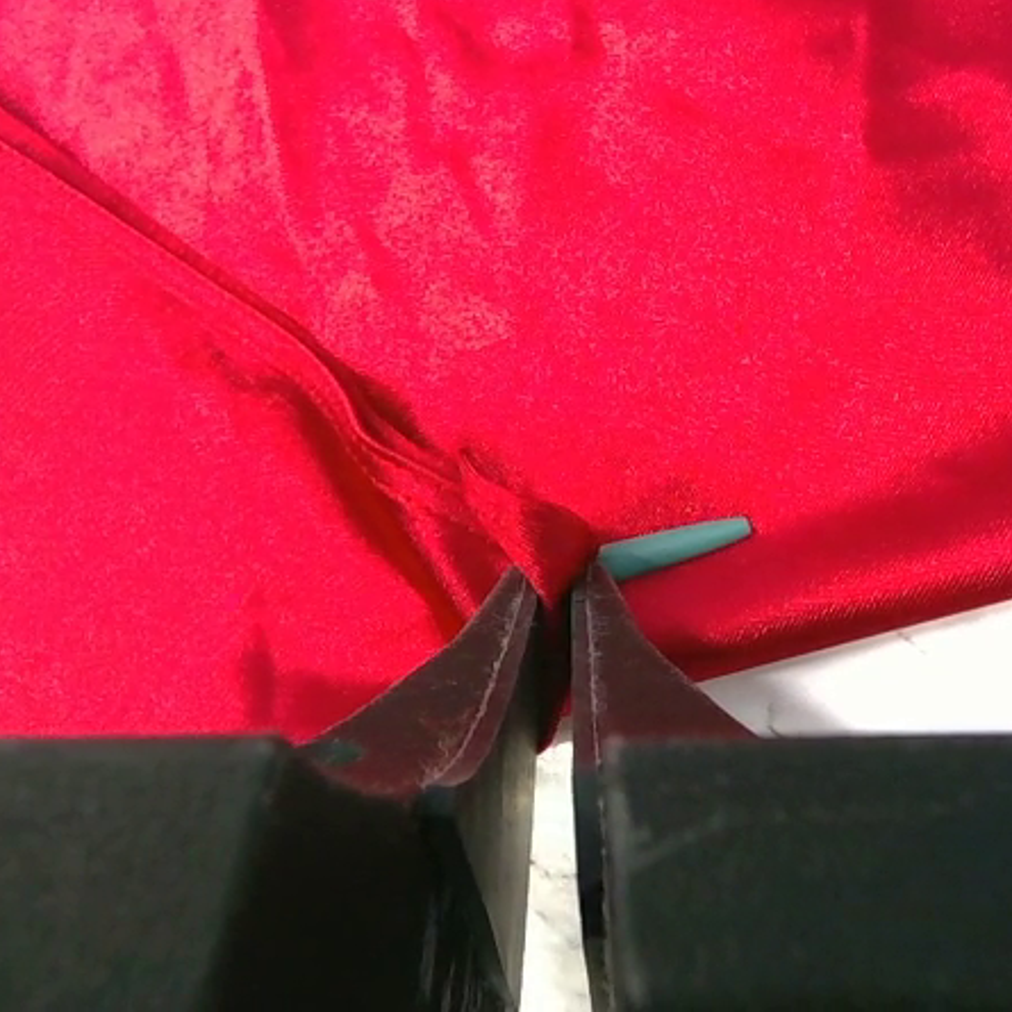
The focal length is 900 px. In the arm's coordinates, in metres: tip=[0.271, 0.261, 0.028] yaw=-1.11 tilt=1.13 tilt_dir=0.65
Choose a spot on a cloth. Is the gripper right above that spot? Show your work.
Cloth: at (365, 267)
Spot straight below the gripper: (558, 588)
Error right in the picture ≈ -0.048 m
Error up in the picture ≈ 0.070 m
Picture right, in the arm's axes = (cos(yaw), sin(yaw)) = (cos(-1.11), sin(-1.11)) = (0.445, -0.896)
Picture up, in the arm's axes = (-sin(yaw), cos(yaw)) = (0.896, 0.445)
Move = error right * picture right + error up * picture up = -0.048 * (0.445, -0.896) + 0.070 * (0.896, 0.445) = (0.041, 0.074) m
New position = tip + move = (0.271, 0.261) + (0.041, 0.074) = (0.312, 0.335) m
Distance to move = sqrt(0.041^2 + 0.074^2) = 0.085 m
Lined up (within 0.02 m)? 0.085 >= 0.02, so no
